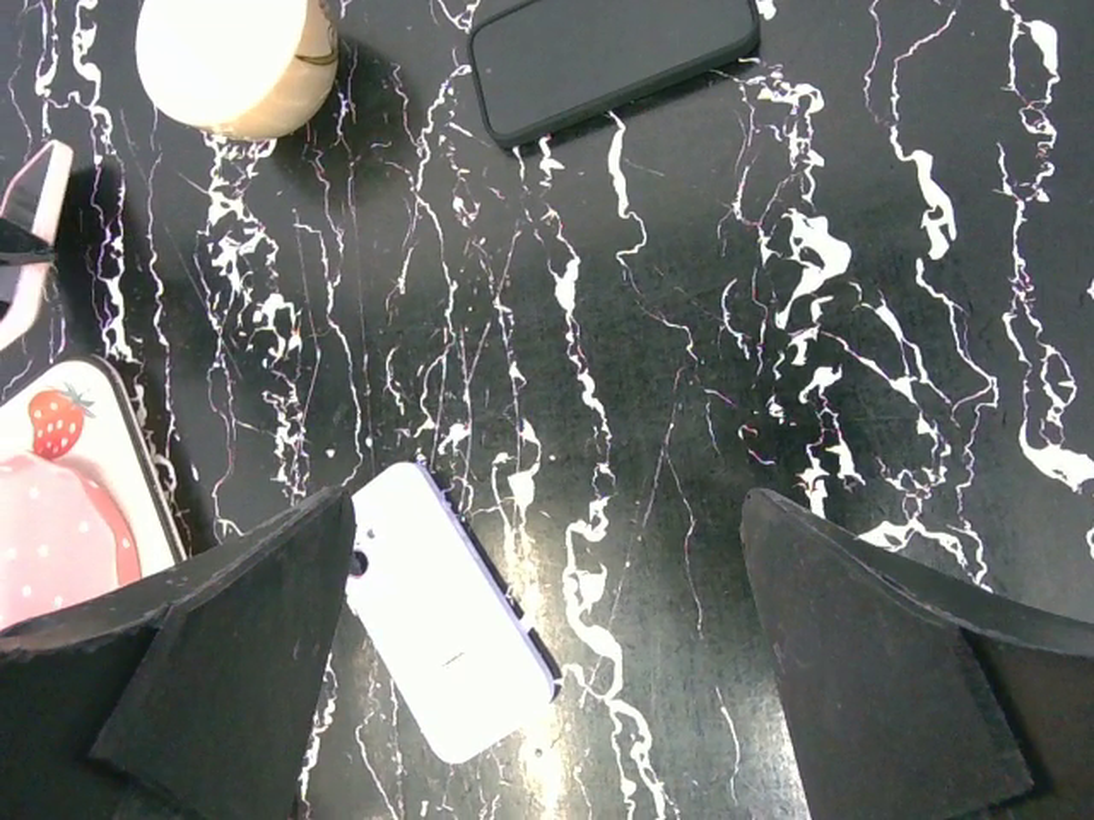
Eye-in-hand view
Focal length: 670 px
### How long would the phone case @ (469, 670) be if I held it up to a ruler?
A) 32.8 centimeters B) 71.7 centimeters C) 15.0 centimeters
C

